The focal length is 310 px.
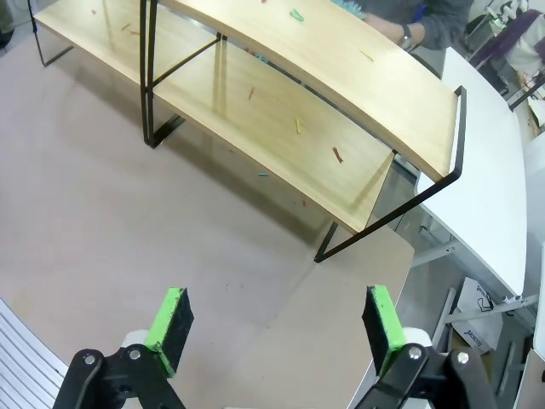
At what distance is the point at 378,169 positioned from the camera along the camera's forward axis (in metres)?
0.509

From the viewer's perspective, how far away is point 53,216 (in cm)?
47.0

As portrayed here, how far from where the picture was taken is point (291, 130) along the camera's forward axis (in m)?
0.484

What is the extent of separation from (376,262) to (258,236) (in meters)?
0.262

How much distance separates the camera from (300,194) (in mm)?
448

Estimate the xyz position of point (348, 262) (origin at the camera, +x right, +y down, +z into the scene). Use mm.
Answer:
(156, 103, 608)

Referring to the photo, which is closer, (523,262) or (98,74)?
(98,74)

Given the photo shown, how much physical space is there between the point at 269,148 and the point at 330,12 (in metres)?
0.221

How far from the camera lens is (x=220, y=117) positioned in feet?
1.492

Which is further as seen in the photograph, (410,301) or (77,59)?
(410,301)

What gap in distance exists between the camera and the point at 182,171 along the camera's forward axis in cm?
57.9

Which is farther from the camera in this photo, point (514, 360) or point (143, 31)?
point (514, 360)

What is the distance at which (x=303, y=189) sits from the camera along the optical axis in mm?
445

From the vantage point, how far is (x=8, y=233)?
1.401 ft

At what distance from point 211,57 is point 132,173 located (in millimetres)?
263

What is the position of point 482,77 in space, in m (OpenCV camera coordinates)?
(1.130, -0.717, 1.271)

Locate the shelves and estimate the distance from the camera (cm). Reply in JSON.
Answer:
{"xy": [375, 85], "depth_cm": 31.2}

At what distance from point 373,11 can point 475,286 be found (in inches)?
59.26
